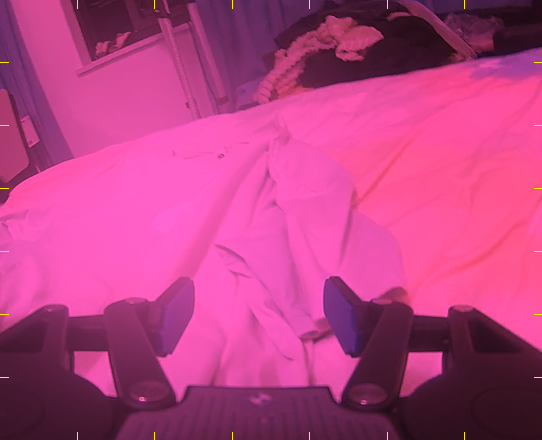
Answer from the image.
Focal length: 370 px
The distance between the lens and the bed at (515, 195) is 28.1 centimetres.
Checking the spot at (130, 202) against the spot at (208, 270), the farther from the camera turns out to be the spot at (130, 202).
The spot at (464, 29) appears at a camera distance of 121.3 centimetres.
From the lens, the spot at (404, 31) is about 107.4 centimetres away.
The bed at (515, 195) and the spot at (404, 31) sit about 102.7 centimetres from each other.
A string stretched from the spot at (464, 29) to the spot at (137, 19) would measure 152.5 centimetres.
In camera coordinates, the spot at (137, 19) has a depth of 156.3 centimetres.
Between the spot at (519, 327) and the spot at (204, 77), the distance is 144.1 centimetres.
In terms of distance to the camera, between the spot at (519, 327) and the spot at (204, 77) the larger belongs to the spot at (204, 77).
